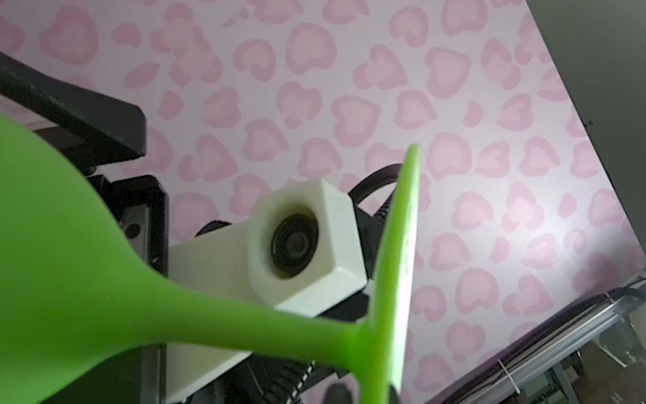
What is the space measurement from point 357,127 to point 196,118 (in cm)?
22.8

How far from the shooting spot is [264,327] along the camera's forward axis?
106mm

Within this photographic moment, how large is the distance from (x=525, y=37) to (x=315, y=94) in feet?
1.066

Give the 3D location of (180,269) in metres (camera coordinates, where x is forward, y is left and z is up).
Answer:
(0.215, 0.053, -0.022)

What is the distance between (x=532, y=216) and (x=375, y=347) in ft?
2.678

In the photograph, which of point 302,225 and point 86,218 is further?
point 302,225

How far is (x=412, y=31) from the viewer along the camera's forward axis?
2.455 ft

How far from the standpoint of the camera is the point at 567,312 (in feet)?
2.868

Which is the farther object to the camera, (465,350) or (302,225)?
(465,350)

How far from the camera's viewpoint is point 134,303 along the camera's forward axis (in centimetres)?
11.6

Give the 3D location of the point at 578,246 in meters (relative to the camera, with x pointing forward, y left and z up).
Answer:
(0.855, -0.409, -0.062)

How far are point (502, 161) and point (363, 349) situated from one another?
30.55 inches

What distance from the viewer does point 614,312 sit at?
2.802 feet

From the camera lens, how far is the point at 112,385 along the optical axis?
173 millimetres

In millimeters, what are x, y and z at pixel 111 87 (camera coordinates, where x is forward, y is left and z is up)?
(731, 283, 148)

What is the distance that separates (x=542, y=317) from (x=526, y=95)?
335 millimetres

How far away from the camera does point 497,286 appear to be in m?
0.864

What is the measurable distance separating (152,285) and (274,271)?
0.205ft

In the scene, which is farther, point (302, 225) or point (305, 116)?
point (305, 116)

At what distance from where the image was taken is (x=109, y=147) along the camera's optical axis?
0.658 feet

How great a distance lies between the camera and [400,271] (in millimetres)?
104

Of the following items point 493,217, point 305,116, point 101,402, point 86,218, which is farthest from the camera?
point 493,217

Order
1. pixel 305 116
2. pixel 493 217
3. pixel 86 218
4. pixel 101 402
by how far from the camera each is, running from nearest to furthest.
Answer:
pixel 86 218 < pixel 101 402 < pixel 305 116 < pixel 493 217
